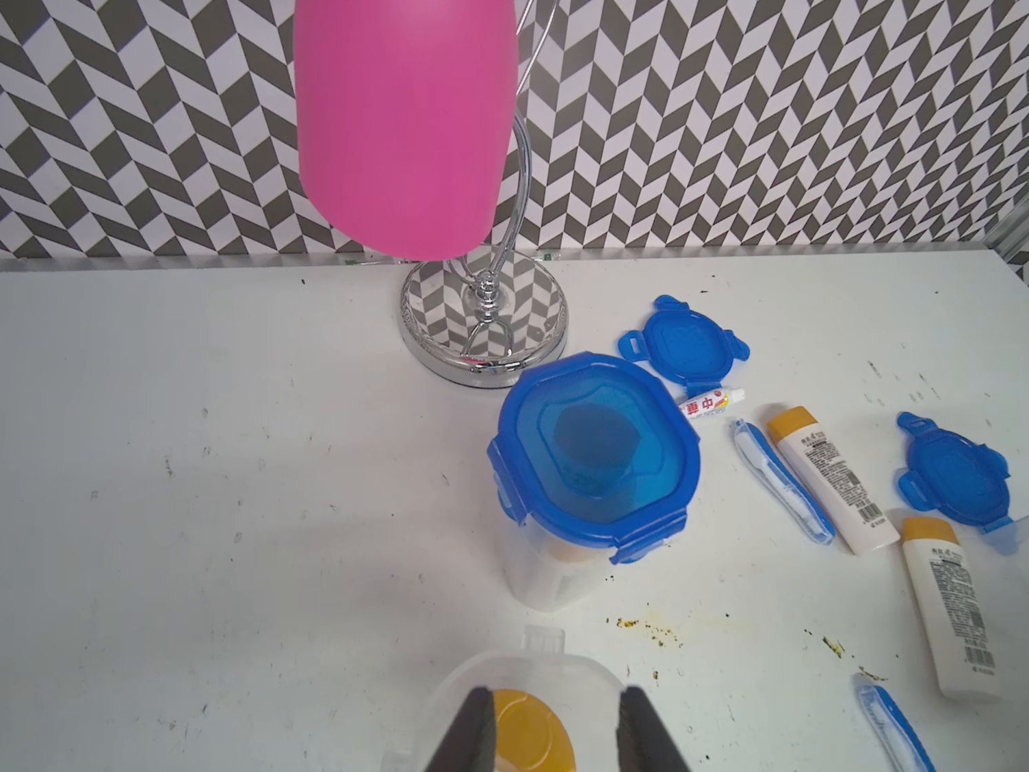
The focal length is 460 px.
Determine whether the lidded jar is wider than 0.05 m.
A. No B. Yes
B
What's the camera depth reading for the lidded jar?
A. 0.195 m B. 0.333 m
A
